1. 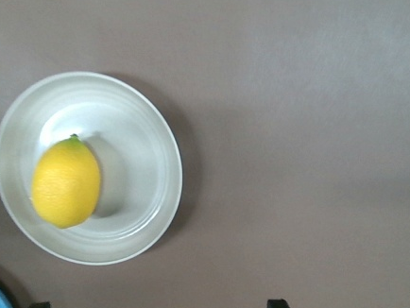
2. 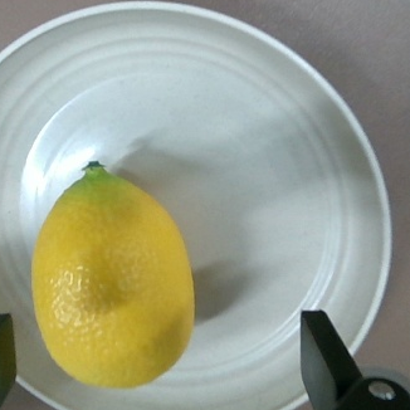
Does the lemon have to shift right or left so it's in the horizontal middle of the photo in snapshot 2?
right
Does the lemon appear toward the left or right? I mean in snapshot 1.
left
